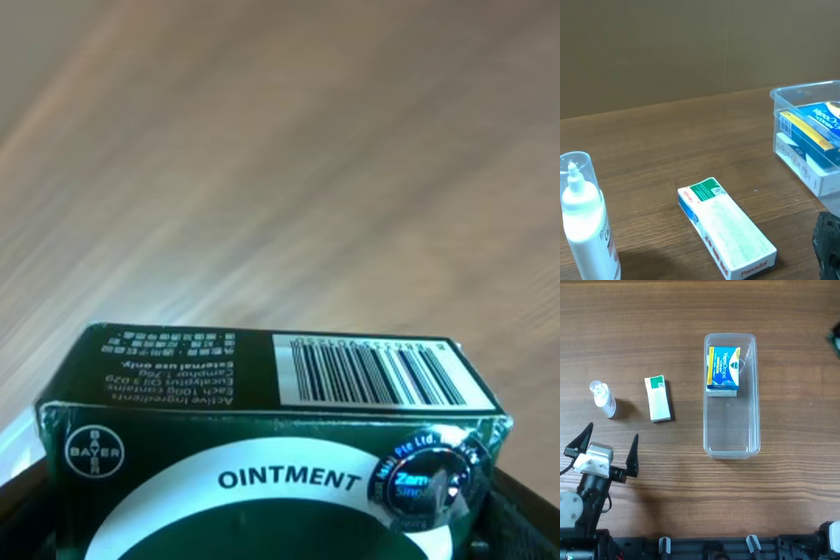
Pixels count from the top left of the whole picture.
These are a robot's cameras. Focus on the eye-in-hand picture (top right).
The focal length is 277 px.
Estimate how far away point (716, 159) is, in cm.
43.2
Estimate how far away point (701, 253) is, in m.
0.290
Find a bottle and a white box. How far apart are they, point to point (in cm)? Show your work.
Bottle: at (584, 221), depth ≈ 19.8 cm
White box: at (726, 228), depth ≈ 27.7 cm
Gap in the image plane ≈ 12.0 cm
Depth gap = 27.7 − 19.8 = 7.9 cm
Distance = √(gap in the image plane² + depth gap²) = √(12.0² + 7.9²) = 14.4 cm
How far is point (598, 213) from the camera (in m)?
0.205
